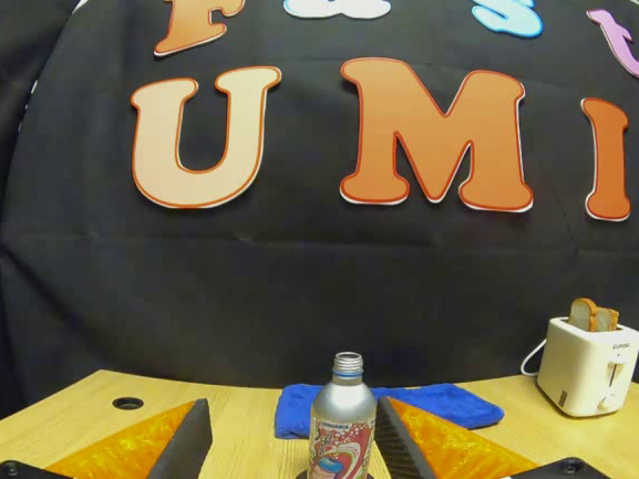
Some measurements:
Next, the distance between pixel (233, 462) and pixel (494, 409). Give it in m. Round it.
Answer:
0.39
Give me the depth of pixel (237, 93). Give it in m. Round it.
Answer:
0.60
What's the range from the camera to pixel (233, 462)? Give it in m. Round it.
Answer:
0.34
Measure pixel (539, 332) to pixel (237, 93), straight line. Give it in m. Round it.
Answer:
0.79
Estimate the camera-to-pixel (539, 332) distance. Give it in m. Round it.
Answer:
0.59
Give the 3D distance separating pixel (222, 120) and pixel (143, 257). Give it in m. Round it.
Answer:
0.32
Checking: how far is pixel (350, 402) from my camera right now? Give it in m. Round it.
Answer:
0.26
